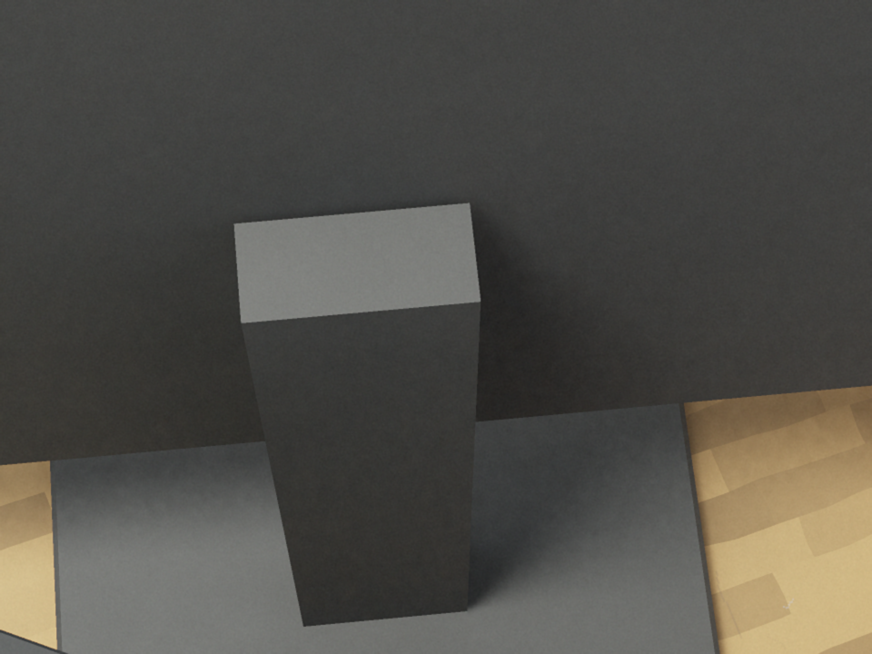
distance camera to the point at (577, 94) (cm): 51.0
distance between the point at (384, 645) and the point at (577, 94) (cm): 32.4
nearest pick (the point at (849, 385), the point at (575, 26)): point at (575, 26)
